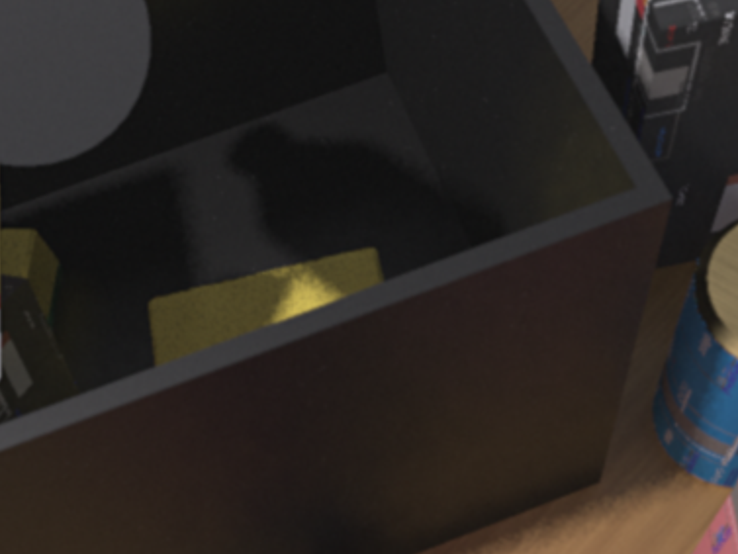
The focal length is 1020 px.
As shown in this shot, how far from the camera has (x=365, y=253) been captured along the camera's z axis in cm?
47.2

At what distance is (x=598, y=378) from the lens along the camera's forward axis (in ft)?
1.097

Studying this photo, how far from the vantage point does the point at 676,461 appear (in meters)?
0.434

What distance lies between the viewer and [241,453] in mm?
286

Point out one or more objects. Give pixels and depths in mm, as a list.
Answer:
- bottle [10, 28]: 249 mm

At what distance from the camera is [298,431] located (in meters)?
0.288
